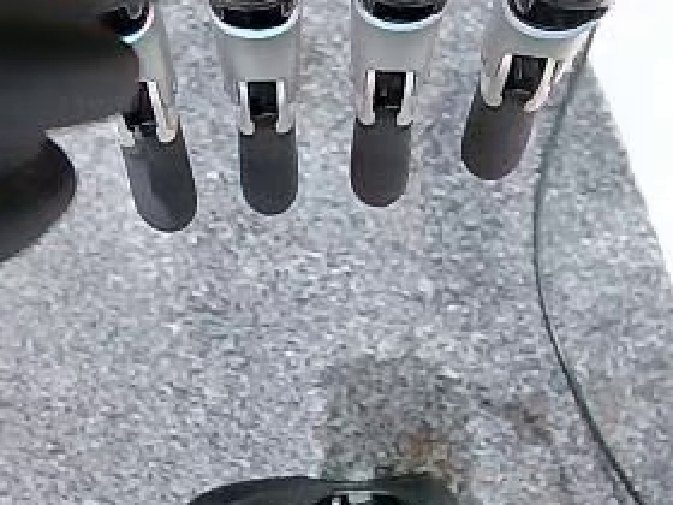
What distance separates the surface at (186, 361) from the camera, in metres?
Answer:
roughly 0.551 metres
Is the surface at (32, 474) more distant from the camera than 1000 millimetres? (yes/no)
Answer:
no
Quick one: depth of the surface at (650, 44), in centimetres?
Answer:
roughly 65.3 centimetres
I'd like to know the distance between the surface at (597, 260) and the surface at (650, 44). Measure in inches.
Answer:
roughly 7.6 inches
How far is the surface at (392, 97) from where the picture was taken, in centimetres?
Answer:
roughly 17.0 centimetres
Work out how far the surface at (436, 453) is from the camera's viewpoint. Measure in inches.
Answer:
roughly 21.2 inches
